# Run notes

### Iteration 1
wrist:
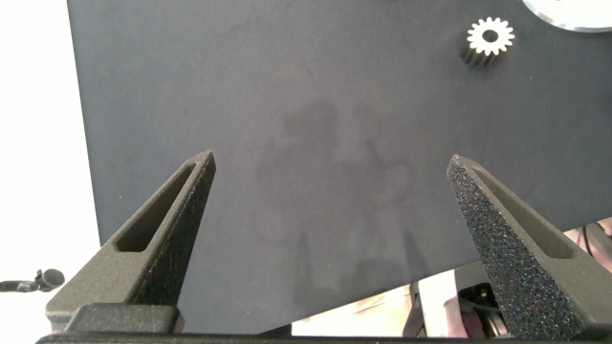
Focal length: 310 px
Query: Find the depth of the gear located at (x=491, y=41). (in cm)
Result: Its depth is about 30.6 cm.

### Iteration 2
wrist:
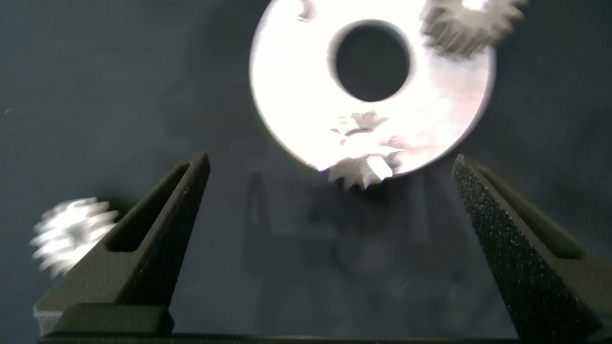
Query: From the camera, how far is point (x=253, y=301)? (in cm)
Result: Point (x=253, y=301) sits about 18.6 cm away.

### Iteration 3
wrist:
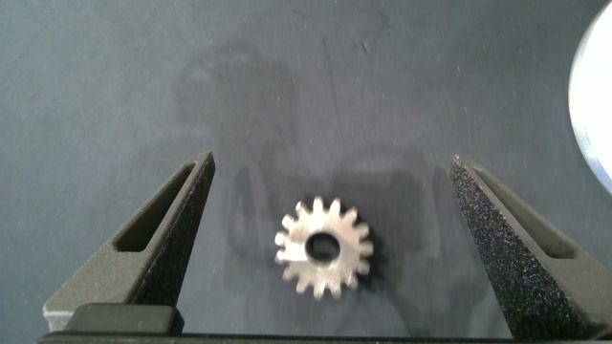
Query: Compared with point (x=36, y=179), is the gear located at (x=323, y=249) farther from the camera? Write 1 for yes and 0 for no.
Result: 0
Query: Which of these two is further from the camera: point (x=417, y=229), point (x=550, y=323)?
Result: Point (x=417, y=229).
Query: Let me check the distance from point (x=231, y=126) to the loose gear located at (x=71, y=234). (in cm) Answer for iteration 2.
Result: I'd say 10.9 cm.
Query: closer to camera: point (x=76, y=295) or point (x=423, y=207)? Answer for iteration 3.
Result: It's point (x=76, y=295).
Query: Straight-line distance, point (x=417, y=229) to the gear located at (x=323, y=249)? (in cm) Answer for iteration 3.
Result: The distance is about 4.8 cm.
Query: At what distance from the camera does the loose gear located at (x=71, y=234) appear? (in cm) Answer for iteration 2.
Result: Looks like 17.3 cm.
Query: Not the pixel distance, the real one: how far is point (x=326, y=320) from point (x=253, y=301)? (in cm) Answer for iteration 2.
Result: Best guess: 4.5 cm.
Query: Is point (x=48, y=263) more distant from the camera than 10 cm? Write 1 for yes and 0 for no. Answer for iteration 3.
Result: 1
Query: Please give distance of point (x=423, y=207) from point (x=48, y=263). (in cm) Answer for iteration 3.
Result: 20.3 cm
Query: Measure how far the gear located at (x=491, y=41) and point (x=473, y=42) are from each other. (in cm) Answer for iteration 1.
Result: Around 2.3 cm, point to point.
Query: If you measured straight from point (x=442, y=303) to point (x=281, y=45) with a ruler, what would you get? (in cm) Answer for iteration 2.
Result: Roughly 17.8 cm in a straight line.
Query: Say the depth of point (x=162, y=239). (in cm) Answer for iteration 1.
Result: Looks like 8.0 cm.
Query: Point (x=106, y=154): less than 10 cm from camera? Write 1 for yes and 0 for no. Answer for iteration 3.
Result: 0
